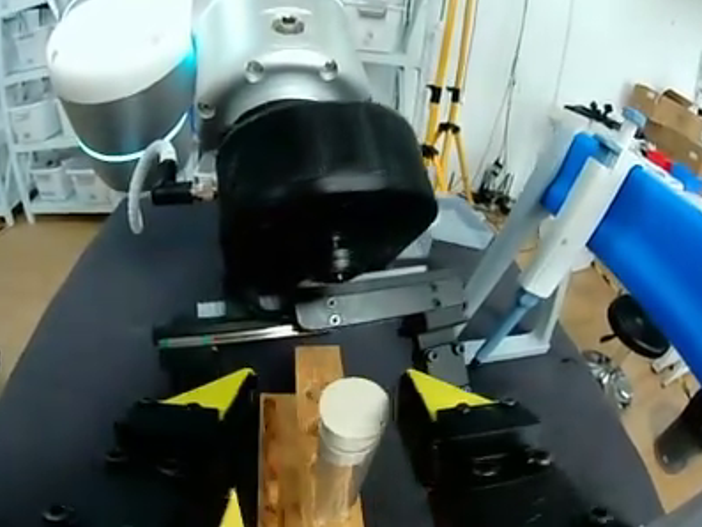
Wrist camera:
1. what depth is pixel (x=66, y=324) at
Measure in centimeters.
It's roughly 35.9 cm from the lens.
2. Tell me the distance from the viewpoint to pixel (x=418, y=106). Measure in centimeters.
Around 169.5 cm.
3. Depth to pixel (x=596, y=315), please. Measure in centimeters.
The camera is 166.5 cm from pixel (x=596, y=315).
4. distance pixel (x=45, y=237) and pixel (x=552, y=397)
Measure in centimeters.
Looks like 240.9 cm.
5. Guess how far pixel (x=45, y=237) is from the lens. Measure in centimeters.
164.6 cm or so.
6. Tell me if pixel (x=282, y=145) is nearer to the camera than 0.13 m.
yep
